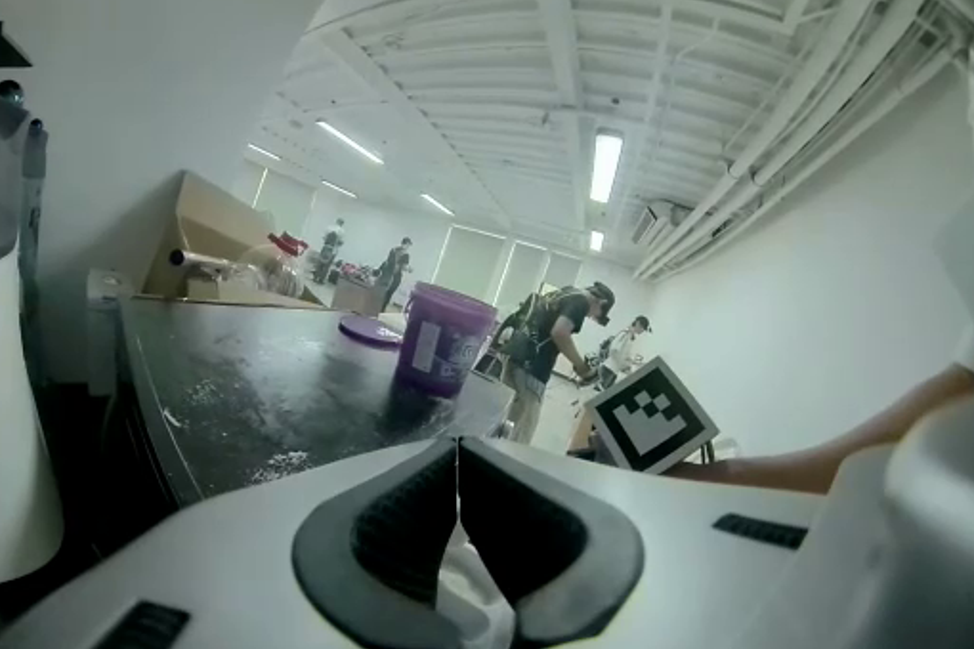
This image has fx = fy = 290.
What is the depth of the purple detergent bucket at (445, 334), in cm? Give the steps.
Actual size ≈ 13.2 cm
Edges: (405, 330), (478, 354)
Size in pixels = √((478 − 405)² + (354 − 330)²) = 77 px
Depth = focal length × actual size ÷ size in pixels = 290 × 13.2 ÷ 77 = 49.7 cm
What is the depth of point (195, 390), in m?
0.235
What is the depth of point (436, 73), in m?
2.055
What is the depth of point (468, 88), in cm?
215.7
